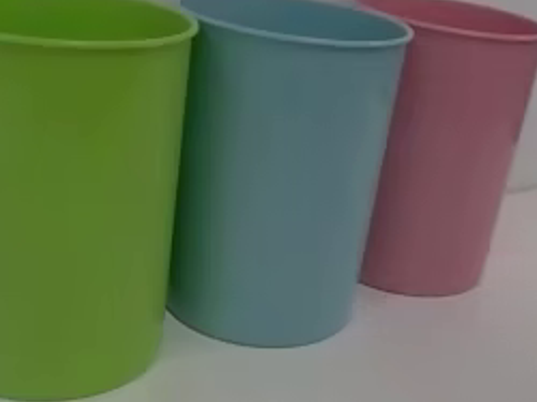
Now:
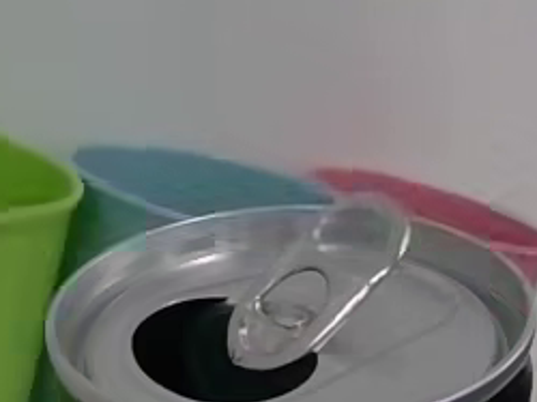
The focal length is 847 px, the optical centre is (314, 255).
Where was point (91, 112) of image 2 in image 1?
out of view
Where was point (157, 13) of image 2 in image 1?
out of view
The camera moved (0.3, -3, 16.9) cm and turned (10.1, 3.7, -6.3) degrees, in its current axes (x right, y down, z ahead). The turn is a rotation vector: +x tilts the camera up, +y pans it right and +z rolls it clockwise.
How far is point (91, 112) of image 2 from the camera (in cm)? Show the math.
In image 1: out of view, so can't triangulate
Depth by eye ≈ 47.4 cm
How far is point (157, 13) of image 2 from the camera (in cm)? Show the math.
In image 1: out of view, so can't triangulate
Depth by eye ≈ 47.5 cm
